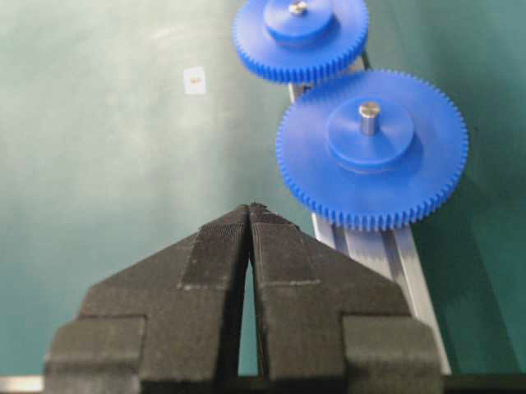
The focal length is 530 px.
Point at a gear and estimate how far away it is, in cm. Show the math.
Location: (371, 144)
Edge pixels: (284, 180), (463, 121)
Apparent span = sqrt((463 - 284)^2 + (180 - 121)^2) = 188 px
Physical span: about 11.9 cm
Distance = focal length * physical span / apparent span = 530 * 11.9 / 188 = 33.5 cm
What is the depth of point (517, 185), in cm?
36.0
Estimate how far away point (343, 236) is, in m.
0.35
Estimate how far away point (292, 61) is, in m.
0.37
